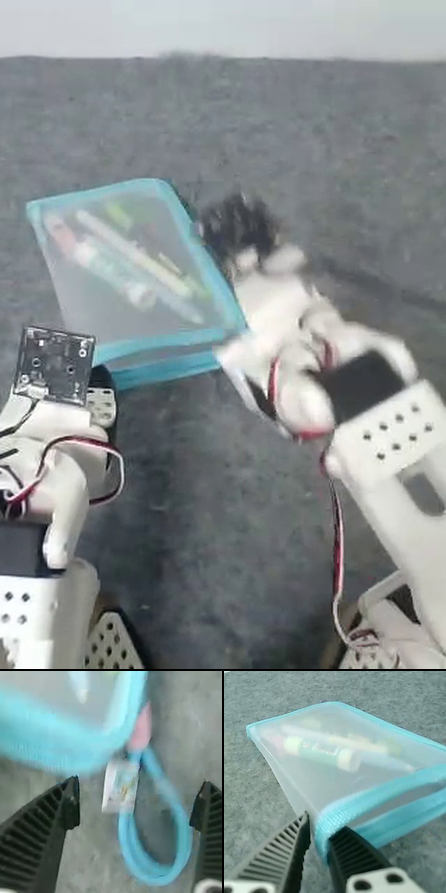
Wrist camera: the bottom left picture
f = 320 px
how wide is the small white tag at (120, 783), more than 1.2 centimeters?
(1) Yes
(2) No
(1) Yes
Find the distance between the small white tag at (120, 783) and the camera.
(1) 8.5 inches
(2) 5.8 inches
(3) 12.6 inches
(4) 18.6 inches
(1) 8.5 inches
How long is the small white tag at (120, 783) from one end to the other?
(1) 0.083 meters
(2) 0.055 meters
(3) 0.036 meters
(3) 0.036 meters
